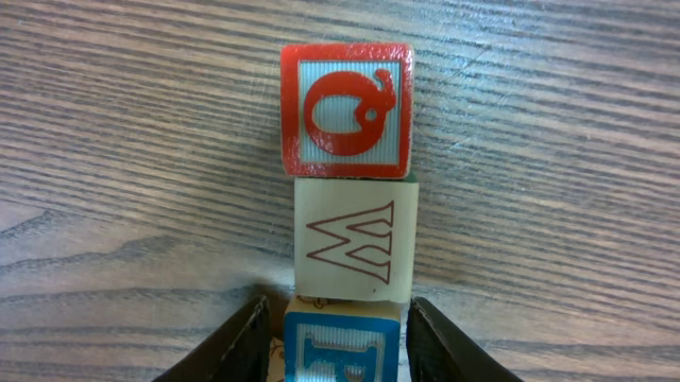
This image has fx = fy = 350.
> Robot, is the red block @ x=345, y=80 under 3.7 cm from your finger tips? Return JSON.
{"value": false}
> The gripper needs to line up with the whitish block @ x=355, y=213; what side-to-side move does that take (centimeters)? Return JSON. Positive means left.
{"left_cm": -0.5}
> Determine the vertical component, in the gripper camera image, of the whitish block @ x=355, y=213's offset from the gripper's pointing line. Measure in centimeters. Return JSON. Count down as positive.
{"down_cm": -3.2}
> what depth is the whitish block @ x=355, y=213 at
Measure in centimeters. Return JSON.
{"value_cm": 8.1}
